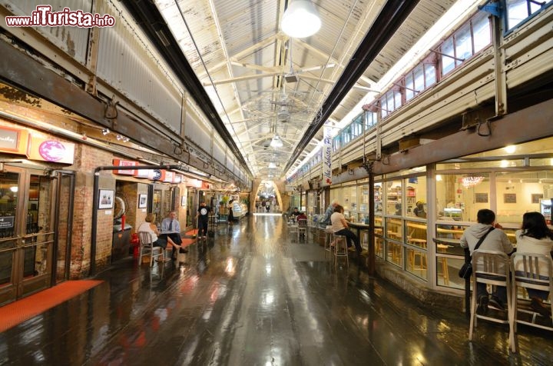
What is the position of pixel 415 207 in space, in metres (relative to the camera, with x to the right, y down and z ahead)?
(2.63, 0.47, 4.90)

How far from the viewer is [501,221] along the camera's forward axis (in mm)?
3961

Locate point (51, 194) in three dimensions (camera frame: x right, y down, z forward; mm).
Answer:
(-3951, 195, 4559)

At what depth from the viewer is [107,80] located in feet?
9.66

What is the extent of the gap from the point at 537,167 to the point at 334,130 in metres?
6.93

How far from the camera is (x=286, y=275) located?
547 centimetres

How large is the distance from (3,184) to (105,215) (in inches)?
82.9

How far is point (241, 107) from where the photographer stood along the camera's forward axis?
30.6ft

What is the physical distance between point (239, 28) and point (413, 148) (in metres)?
4.90

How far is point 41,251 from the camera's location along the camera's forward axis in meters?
4.46

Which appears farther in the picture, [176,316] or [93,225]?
[93,225]

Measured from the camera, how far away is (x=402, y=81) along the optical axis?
5.20 metres

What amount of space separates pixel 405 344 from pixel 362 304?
1.14 meters

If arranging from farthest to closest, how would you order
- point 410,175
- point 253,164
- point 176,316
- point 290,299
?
point 253,164
point 410,175
point 290,299
point 176,316

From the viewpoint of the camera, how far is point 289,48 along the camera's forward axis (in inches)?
233

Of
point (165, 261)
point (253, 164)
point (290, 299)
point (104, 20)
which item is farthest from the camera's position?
point (253, 164)

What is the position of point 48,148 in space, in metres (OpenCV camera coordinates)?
(-3.62, -0.55, 4.12)

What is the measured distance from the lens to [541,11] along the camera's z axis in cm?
245

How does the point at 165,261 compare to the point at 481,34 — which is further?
the point at 165,261

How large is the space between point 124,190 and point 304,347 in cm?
667

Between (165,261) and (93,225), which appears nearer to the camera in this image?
(93,225)

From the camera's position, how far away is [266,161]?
22172mm

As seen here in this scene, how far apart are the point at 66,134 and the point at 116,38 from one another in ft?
7.10
